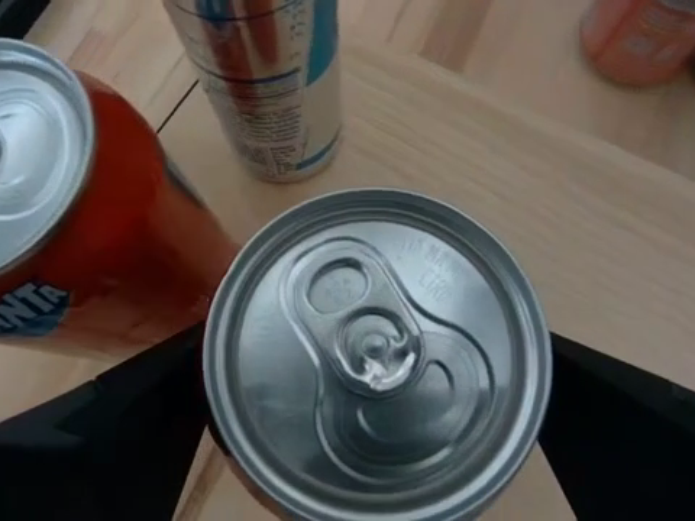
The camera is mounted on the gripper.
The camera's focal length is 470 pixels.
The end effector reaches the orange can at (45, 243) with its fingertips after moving 6.2 cm left, 3.0 cm up and 1.6 cm back.
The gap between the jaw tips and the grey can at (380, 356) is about 3.0 cm.
